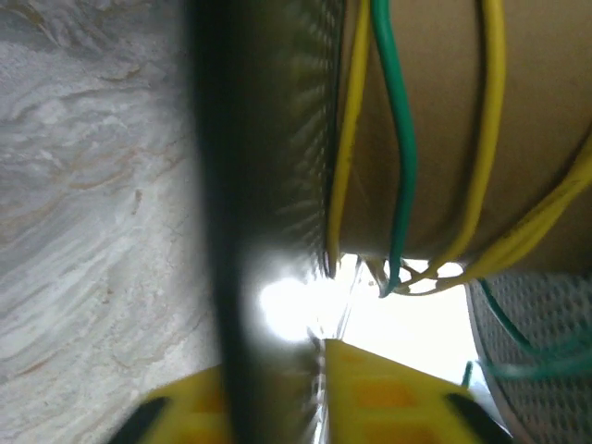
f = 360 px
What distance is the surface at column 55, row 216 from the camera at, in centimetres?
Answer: 27 cm or so.
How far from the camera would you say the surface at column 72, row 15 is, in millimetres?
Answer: Maybe 312 mm.
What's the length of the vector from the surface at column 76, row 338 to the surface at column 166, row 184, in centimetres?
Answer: 14 cm
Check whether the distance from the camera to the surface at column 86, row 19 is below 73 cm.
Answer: Yes.
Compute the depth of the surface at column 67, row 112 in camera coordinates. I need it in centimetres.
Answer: I'd estimate 29 cm.
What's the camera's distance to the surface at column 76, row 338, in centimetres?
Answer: The surface at column 76, row 338 sits about 26 cm away.
